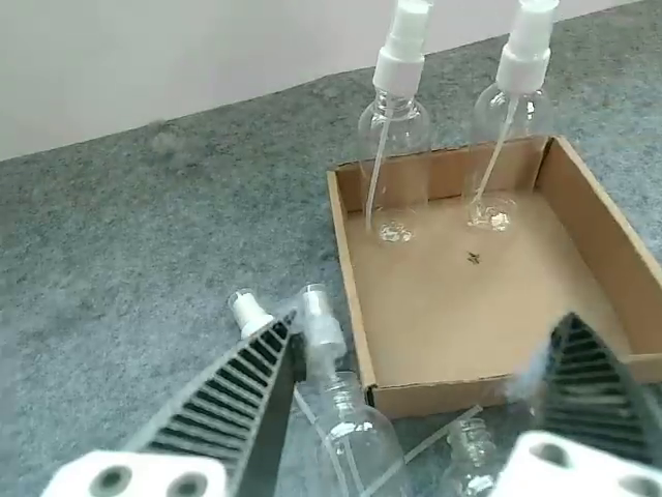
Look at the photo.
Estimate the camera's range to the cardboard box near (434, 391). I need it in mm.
About 211 mm.
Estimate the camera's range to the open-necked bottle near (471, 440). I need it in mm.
About 225 mm.
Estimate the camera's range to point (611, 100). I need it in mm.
About 383 mm.
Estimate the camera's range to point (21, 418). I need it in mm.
About 256 mm.
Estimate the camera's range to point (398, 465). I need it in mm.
About 221 mm.
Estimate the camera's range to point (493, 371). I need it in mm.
About 244 mm.
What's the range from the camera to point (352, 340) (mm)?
About 265 mm.
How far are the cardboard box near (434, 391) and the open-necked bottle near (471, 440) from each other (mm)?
Around 37 mm, point to point.
